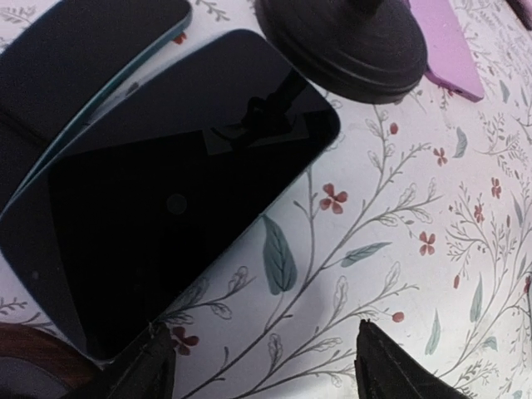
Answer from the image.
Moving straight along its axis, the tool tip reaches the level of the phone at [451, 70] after 0.121 meters.
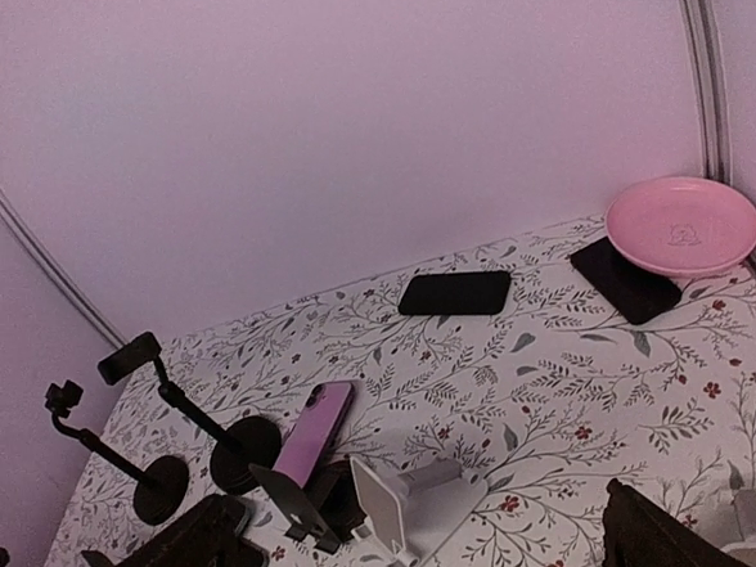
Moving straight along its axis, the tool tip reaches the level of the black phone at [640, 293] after 0.328 meters.
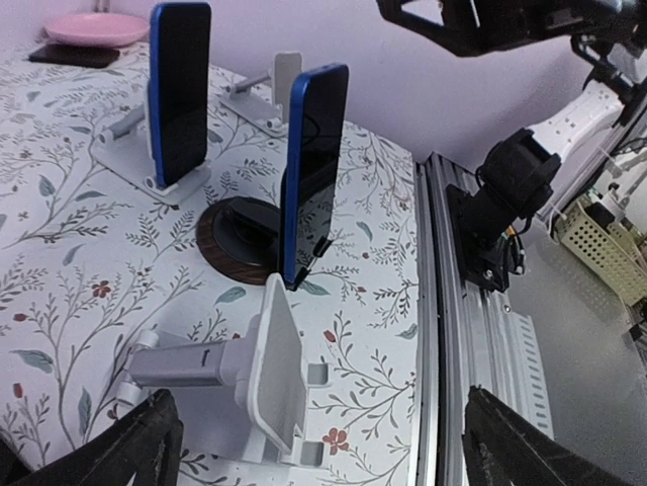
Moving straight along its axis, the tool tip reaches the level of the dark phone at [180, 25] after 0.185 meters.
